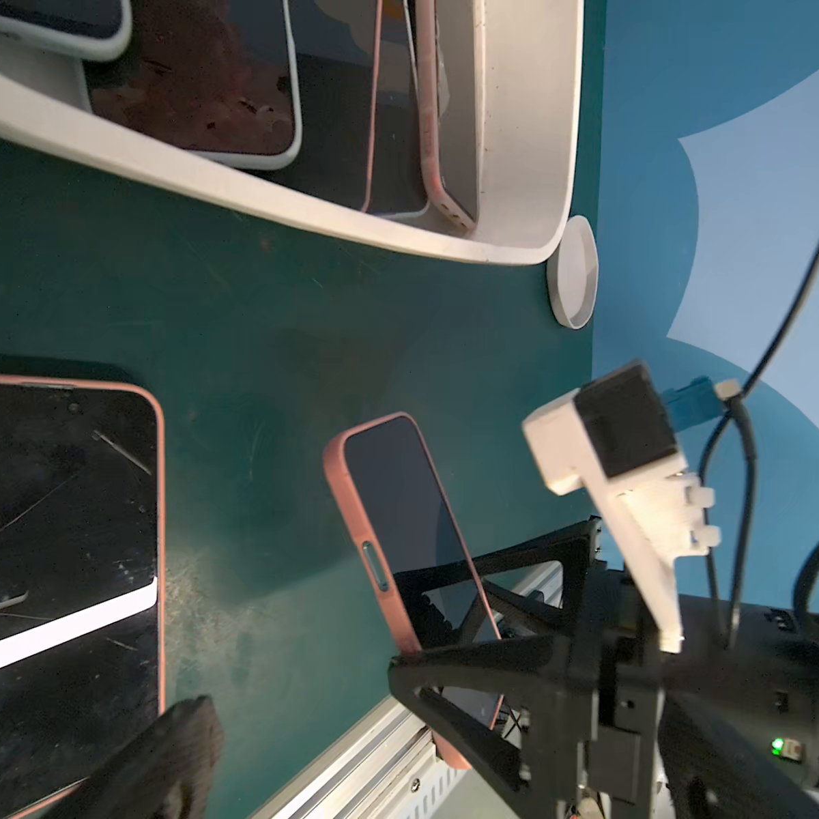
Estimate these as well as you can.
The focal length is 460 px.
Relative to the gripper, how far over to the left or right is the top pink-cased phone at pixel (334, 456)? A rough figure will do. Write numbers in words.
four centimetres to the left
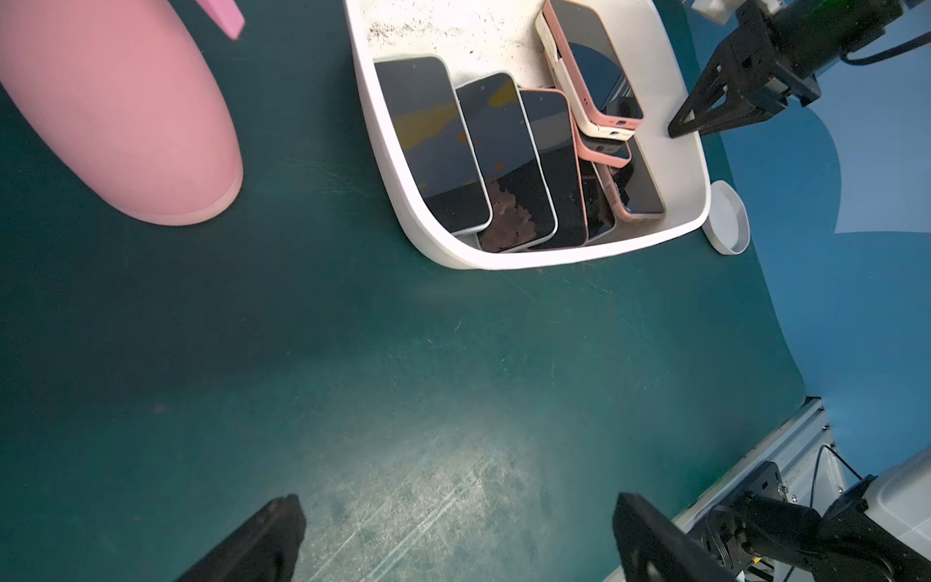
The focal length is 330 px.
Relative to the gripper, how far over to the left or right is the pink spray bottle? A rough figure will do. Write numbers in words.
thirteen centimetres to the left
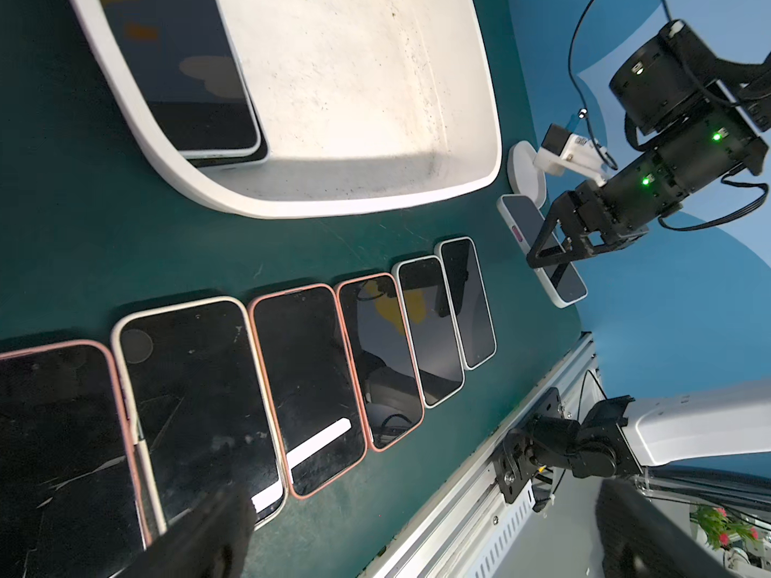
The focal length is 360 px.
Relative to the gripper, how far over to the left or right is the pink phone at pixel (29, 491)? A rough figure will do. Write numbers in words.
twenty centimetres to the left
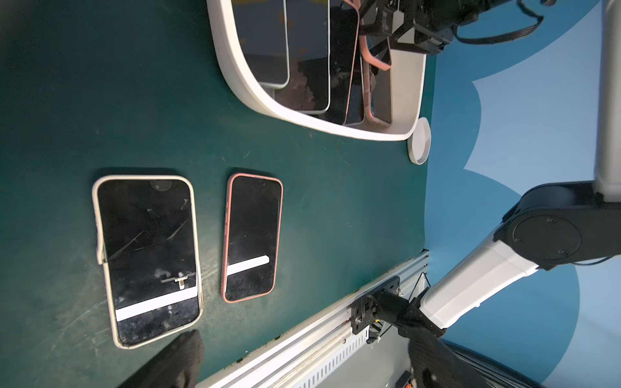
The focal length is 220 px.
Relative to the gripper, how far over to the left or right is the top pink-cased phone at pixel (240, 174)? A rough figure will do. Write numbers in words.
eight centimetres to the left
